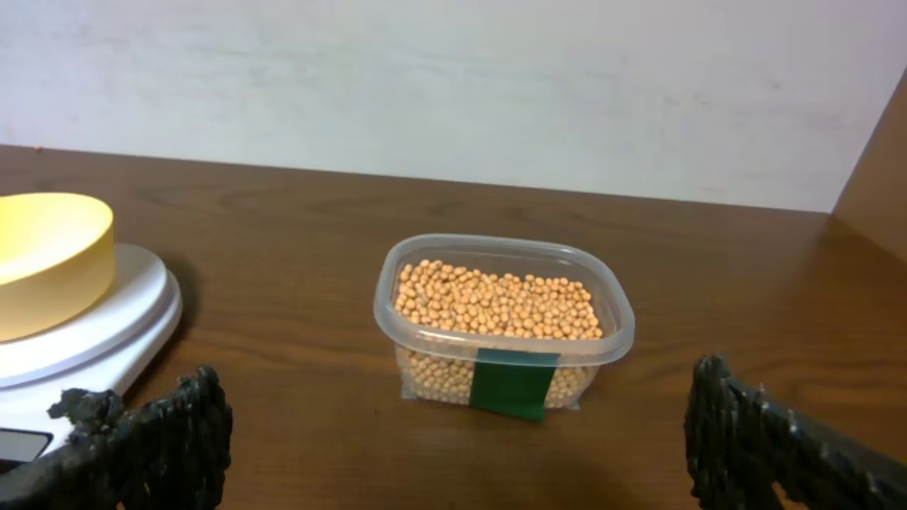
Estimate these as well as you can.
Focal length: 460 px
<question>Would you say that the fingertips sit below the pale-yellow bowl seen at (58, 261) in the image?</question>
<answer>Yes.</answer>
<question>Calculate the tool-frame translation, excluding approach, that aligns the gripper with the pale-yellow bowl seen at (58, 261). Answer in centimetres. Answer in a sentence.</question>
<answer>To line the gripper up with the pale-yellow bowl seen at (58, 261) in its own frame, it should move 21.5 centimetres to the left and 3.7 centimetres down.</answer>
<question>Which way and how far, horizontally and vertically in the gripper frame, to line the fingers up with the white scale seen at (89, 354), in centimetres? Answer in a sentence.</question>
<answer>In the gripper's own frame, pointing the fingers straight at the white scale seen at (89, 354) calls for a shift of 21.0 centimetres to the left and 9.3 centimetres down.</answer>
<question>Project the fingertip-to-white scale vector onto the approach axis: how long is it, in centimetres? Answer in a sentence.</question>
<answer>Moving straight along its axis, the tool tip reaches the level of the white scale after 14.3 centimetres.</answer>
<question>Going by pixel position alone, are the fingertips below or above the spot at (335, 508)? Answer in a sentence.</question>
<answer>The fingertips appear above the spot at (335, 508) in the image.</answer>
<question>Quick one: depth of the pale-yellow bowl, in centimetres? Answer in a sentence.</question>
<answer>The distance between the lens and the pale-yellow bowl is 25.0 centimetres.</answer>
